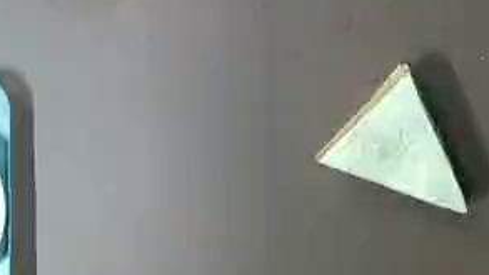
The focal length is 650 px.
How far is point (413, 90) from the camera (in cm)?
57.6
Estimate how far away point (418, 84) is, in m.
0.62
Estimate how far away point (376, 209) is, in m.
0.64
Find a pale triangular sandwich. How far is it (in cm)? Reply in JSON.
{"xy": [391, 147], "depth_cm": 57.9}
